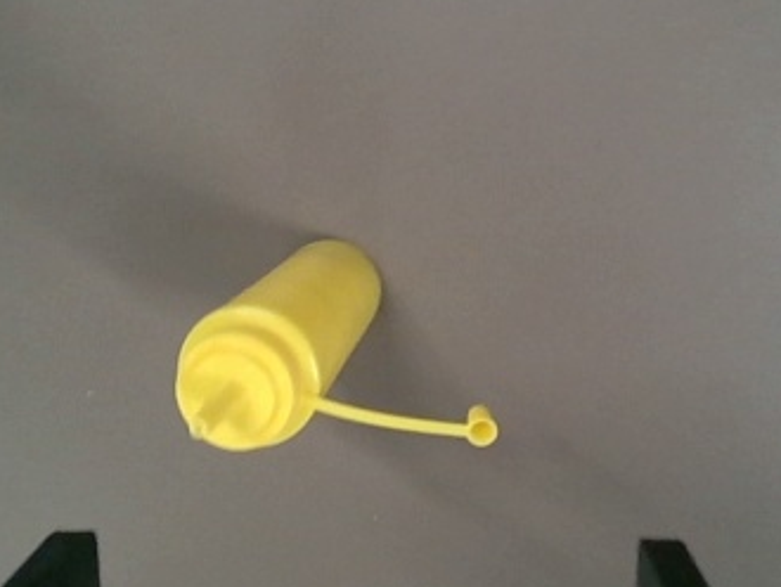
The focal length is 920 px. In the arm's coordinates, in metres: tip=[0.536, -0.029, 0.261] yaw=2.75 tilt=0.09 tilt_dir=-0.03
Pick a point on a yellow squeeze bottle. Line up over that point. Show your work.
Yellow squeeze bottle: pixel (259, 363)
Where the gripper would land: (456, 269)
Gap right in the picture ≈ -0.053 m
Gap up in the picture ≈ 0.000 m
Picture right, in the arm's axes = (cos(yaw), sin(yaw)) = (cos(2.75), sin(2.75)) = (-0.924, 0.382)
Picture up, in the arm's axes = (-sin(yaw), cos(yaw)) = (-0.382, -0.924)
Move = gap right × picture right + gap up × picture up = -0.053 × (-0.924, 0.382) + 0.000 × (-0.382, -0.924) = (0.049, -0.020) m
New position = tip + move = (0.536, -0.029) + (0.049, -0.020) = (0.585, -0.049) m
Distance to move = √(0.049² + (-0.020)²) = 0.053 m
Lined up before moving (within 0.02 m)? 0.053 ≥ 0.02, so no
